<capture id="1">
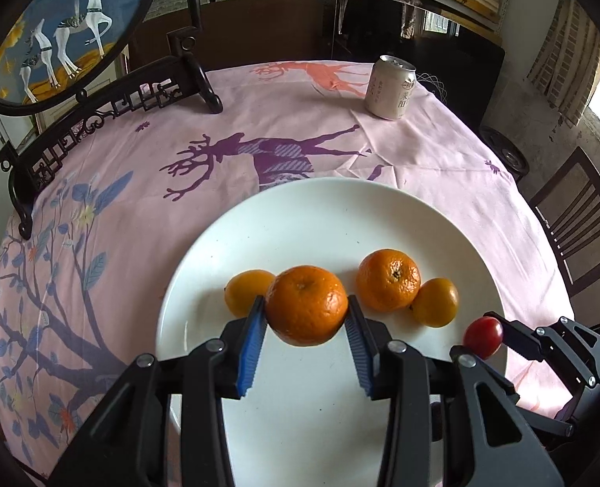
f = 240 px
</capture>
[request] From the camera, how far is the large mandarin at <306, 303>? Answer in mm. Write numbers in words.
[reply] one hundred millimetres
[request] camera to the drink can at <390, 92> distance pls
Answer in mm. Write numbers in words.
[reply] two hundred sixty-six millimetres
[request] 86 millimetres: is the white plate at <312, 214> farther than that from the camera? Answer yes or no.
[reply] yes
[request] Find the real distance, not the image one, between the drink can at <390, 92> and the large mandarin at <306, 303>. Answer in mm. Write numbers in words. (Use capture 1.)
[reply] three hundred nine millimetres
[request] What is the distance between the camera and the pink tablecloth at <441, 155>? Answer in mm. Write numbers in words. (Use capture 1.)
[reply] two hundred sixty millimetres
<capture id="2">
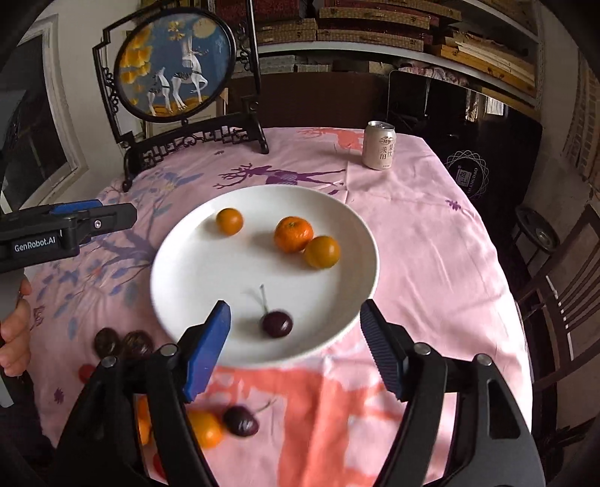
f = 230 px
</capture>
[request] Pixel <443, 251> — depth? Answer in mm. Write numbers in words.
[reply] two hundred sixty-two millimetres
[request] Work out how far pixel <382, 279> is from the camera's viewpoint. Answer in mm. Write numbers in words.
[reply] two hundred forty-four millimetres
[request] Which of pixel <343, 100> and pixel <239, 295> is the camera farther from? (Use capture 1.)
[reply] pixel <343, 100>
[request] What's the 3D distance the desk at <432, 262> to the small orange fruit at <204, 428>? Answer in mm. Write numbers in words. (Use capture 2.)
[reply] two hundred ninety-six millimetres
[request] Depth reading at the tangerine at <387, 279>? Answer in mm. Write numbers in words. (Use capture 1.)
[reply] one hundred forty-five millimetres
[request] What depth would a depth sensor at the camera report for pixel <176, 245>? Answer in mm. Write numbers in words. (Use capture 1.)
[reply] one hundred eighty-six millimetres
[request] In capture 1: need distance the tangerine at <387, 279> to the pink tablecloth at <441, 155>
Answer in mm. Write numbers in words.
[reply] two hundred twenty-one millimetres
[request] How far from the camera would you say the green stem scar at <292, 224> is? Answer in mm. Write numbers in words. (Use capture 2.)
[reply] two hundred sixty millimetres
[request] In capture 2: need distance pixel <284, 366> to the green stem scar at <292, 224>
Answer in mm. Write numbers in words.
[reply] one hundred fifty-two millimetres
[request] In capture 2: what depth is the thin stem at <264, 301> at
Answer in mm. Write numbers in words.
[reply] two hundred thirty-three millimetres
